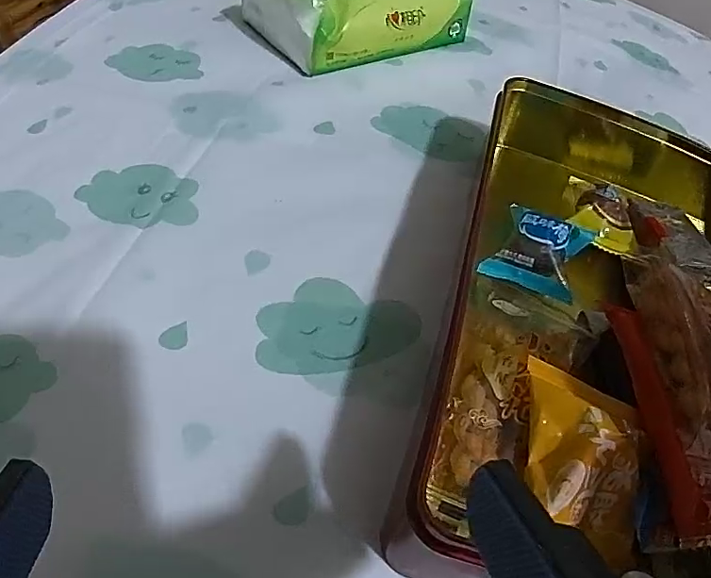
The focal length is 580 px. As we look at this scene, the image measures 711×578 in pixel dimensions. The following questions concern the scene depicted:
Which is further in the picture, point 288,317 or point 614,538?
point 288,317

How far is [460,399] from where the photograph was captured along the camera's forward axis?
201 mm

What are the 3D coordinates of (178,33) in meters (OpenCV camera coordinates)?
(-0.118, -0.182, 0.367)

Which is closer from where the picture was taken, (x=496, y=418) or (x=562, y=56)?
(x=496, y=418)

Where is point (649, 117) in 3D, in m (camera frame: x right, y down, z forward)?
(0.219, -0.124, 0.375)

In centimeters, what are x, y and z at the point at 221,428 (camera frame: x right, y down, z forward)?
(-4.8, 5.0, 20.1)

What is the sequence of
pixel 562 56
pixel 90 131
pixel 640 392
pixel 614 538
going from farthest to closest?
pixel 562 56, pixel 90 131, pixel 640 392, pixel 614 538

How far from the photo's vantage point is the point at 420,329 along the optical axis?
23.9 cm

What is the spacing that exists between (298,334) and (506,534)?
0.480 ft

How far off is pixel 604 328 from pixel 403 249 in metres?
0.10

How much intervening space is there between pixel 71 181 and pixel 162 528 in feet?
0.61

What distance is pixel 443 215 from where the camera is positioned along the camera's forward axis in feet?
0.92

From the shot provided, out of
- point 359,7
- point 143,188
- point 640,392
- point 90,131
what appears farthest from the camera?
point 359,7

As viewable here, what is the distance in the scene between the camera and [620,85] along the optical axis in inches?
15.54

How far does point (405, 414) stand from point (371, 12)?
0.803 feet

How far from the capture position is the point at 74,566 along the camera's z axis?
16.2 centimetres

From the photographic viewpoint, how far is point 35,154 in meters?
0.28

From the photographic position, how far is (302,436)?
204mm

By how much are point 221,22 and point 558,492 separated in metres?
0.37

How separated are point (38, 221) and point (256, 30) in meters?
0.21

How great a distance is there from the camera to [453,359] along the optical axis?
0.17 m

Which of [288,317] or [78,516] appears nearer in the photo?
[78,516]

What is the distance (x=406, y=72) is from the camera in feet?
1.17
